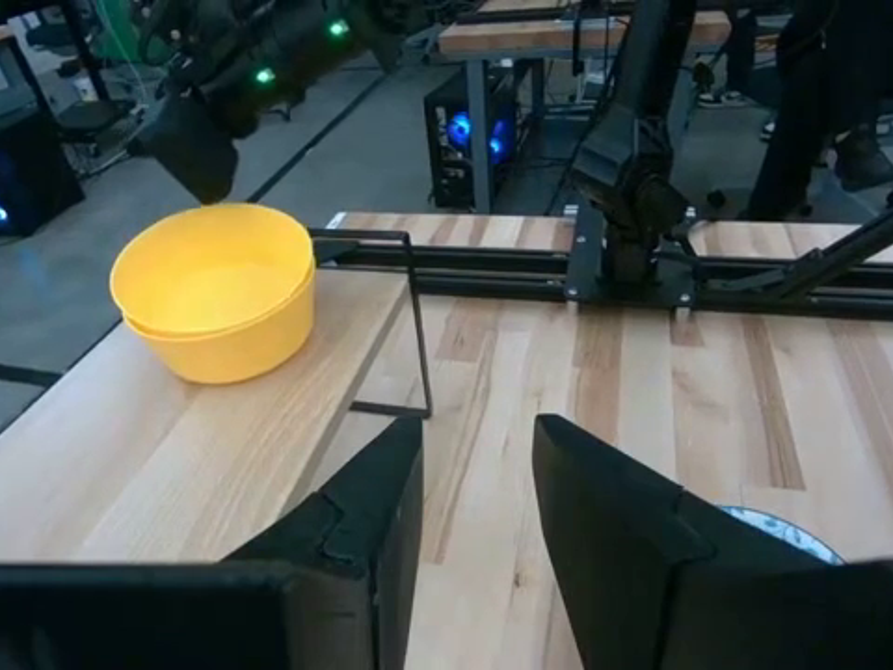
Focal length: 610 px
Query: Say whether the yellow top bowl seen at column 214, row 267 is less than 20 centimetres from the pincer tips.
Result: Nope.
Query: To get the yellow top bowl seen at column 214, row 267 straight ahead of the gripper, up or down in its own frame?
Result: Down.
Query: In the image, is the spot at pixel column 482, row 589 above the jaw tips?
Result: Nope.
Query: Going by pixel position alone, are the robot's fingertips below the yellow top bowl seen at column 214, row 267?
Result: Yep.
